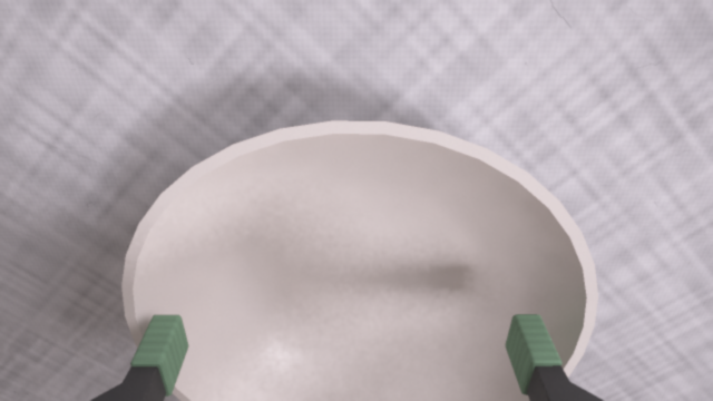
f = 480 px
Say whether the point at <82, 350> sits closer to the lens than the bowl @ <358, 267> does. no
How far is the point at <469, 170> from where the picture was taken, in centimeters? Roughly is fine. 12 centimeters
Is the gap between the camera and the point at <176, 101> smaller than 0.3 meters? yes
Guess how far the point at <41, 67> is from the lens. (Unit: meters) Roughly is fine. 0.13 meters
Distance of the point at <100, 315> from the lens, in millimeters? 182 millimeters
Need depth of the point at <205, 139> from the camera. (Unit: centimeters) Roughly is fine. 14 centimeters
